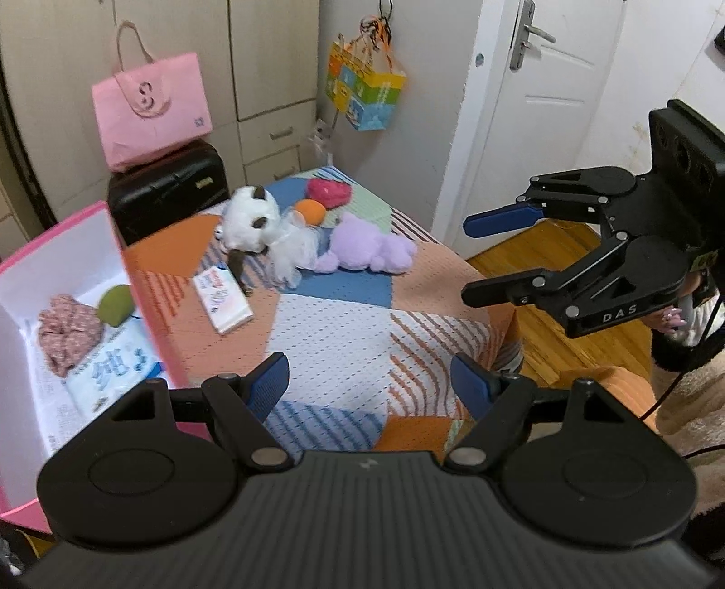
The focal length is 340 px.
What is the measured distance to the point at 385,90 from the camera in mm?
821

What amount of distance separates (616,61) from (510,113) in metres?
0.820

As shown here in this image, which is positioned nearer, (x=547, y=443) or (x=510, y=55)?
(x=547, y=443)

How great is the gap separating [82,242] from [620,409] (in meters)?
0.461

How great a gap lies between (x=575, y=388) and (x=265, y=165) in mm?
1318

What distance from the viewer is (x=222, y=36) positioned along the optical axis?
0.759 metres

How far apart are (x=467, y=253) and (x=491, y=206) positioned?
0.727 ft

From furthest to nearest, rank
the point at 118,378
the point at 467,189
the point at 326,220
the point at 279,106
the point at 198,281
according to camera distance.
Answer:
the point at 279,106 → the point at 467,189 → the point at 326,220 → the point at 198,281 → the point at 118,378

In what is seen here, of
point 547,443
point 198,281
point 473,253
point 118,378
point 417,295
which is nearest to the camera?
point 547,443

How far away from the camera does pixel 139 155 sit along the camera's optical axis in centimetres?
69.7

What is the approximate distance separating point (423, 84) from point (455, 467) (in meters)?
0.936

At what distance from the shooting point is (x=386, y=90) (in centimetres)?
82.1

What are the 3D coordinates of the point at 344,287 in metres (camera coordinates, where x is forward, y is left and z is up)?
(0.381, 0.024, -0.009)

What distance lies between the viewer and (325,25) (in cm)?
95.4

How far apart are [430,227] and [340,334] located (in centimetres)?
78.5

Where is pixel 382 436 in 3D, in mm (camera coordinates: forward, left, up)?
(274, -14, -137)

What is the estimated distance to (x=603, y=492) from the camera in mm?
40

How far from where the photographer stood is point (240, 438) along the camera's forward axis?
0.063 meters

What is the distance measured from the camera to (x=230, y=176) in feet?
3.738

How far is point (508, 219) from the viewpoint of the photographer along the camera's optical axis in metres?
0.214

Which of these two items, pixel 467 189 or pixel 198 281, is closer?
pixel 198 281

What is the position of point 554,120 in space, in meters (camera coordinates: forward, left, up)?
(1.013, -0.700, 0.591)
